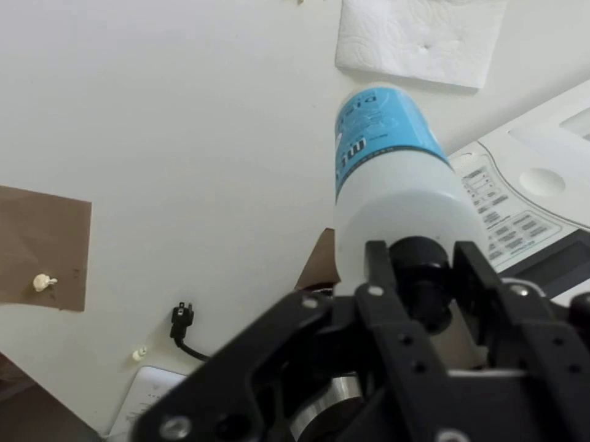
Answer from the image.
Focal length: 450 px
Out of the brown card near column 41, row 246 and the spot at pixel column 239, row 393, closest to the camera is the spot at pixel column 239, row 393.
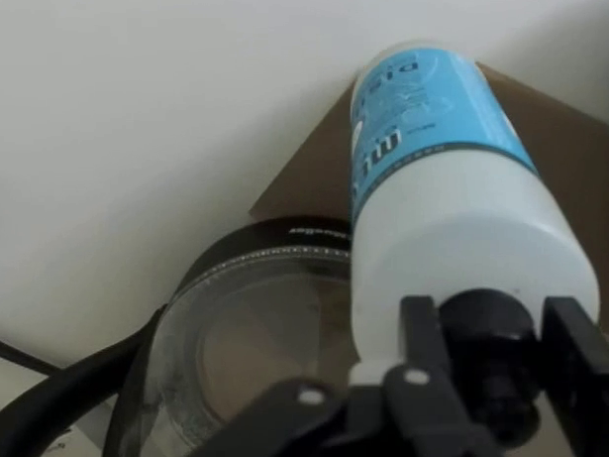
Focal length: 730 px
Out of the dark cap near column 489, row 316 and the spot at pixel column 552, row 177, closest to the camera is the dark cap near column 489, row 316.
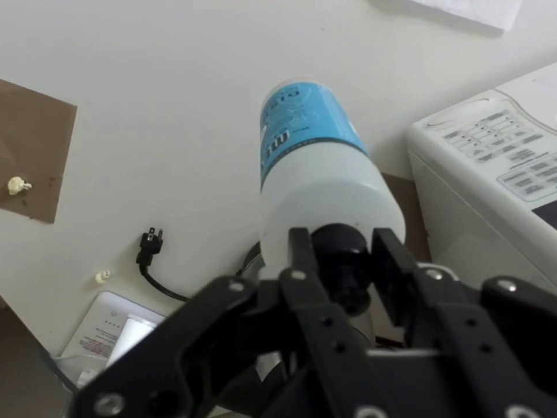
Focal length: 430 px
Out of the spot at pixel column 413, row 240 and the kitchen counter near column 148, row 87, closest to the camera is the kitchen counter near column 148, row 87.
